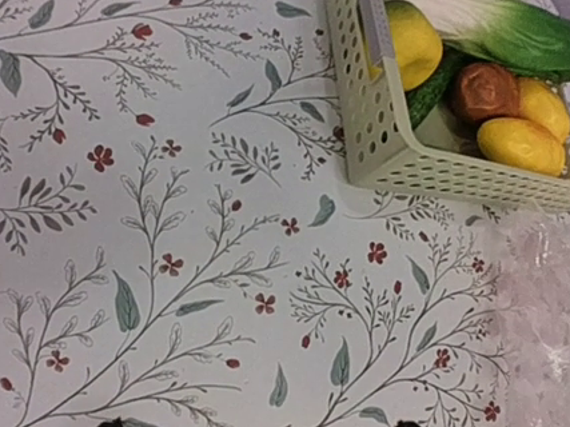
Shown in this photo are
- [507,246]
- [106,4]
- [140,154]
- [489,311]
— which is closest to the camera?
[140,154]

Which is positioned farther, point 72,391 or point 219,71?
point 219,71

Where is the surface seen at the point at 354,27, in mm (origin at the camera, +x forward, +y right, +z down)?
(322, 53, -140)

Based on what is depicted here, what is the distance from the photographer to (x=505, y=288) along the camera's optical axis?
359 mm

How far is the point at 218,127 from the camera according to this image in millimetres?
301

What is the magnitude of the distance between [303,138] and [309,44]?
0.090 meters

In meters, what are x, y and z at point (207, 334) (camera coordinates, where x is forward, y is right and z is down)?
(0.258, -0.045, 0.071)

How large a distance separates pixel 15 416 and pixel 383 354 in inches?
9.29

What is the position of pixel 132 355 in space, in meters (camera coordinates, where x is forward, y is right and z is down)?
(0.237, -0.085, 0.080)

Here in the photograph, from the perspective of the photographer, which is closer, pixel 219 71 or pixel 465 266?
pixel 219 71

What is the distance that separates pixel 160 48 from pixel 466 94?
24.7 centimetres

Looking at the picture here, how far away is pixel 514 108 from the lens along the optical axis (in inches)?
14.41

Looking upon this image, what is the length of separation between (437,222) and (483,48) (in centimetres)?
16.5

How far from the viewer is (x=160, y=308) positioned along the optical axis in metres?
0.251

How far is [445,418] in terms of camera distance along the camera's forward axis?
0.303 meters

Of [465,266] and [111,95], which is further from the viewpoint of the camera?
[465,266]

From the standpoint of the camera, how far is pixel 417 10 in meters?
0.311

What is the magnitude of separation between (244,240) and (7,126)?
169 millimetres

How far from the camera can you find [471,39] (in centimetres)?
36.3

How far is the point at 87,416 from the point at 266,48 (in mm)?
285

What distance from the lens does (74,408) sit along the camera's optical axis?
0.705 feet

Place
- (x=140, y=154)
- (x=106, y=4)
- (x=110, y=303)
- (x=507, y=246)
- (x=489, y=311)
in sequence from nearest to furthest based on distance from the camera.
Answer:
(x=110, y=303) → (x=140, y=154) → (x=106, y=4) → (x=489, y=311) → (x=507, y=246)

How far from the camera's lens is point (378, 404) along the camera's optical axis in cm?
28.6
